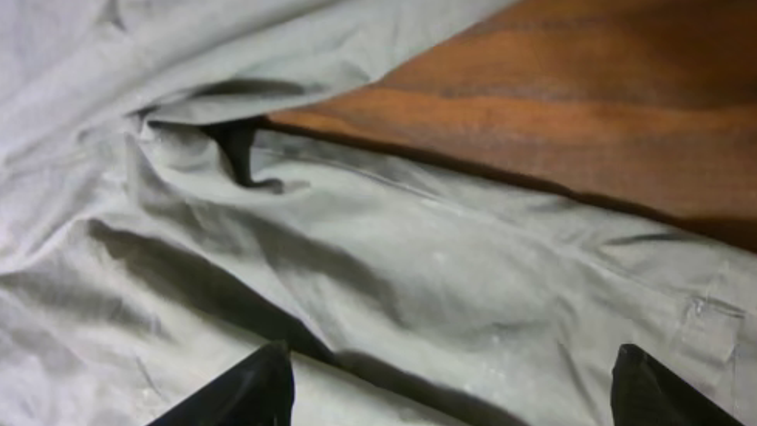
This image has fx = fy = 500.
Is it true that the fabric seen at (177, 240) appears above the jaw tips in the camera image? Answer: yes
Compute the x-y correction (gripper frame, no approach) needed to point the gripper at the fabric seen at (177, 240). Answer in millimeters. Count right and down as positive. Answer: (-150, 61)
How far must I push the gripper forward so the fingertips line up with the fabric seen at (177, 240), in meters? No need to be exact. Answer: 0.16
